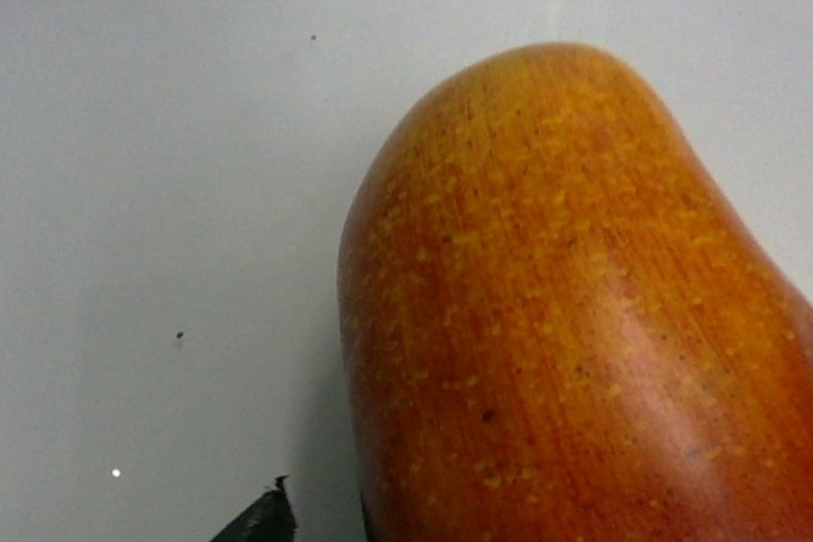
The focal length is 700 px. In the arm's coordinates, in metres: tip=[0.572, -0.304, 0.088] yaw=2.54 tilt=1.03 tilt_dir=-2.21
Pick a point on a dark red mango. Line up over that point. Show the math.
Dark red mango: at (627, 458)
Going straight down, the gripper lands at: (566, 507)
Error right in the image ≈ 0.001 m
Error up in the image ≈ -0.007 m, after correcting for the viewing angle (in raw pixels, the point is above the landing spot)
Image right, in the arm's axes = (cos(yaw), sin(yaw)) = (cos(2.54), sin(2.54)) = (-0.824, 0.566)
Image up, in the arm's axes = (-sin(yaw), cos(yaw)) = (-0.566, -0.824)
Move = error right × image right + error up × image up = 0.001 × (-0.824, 0.566) + (-0.007) × (-0.566, -0.824) = (0.003, 0.006) m
New position = tip + move = (0.572, -0.304) + (0.003, 0.006) = (0.575, -0.298) m
Distance to move = √(0.003² + 0.006²) = 0.007 m
Lined up before moving (within 0.02 m)? 0.007 < 0.02, so yes
